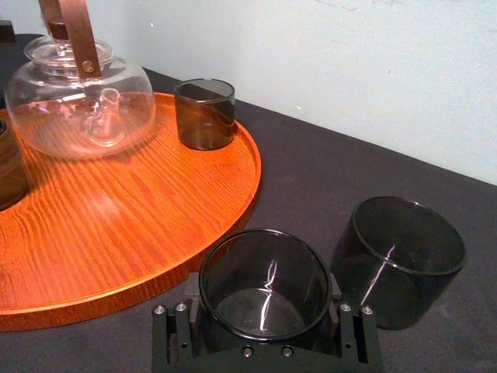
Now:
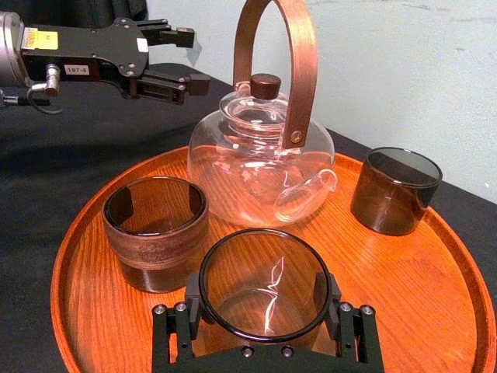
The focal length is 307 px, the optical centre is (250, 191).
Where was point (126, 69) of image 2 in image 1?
out of view
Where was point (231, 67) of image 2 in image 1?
hidden
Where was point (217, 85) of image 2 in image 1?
hidden
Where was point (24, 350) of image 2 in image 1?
out of view
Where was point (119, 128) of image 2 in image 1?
out of view
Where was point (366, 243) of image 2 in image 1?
[184, 158]
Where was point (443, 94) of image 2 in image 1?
[257, 35]
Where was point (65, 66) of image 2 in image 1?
out of view
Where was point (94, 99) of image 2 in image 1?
out of view
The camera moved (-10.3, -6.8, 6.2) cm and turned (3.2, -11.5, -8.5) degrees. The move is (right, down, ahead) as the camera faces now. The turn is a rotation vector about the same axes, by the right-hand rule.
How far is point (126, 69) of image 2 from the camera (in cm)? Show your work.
In image 1: out of view, so can't triangulate
Depth ≈ 25.8 cm
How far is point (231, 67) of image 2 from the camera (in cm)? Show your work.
In image 1: hidden, so can't triangulate
Depth ≈ 63.8 cm
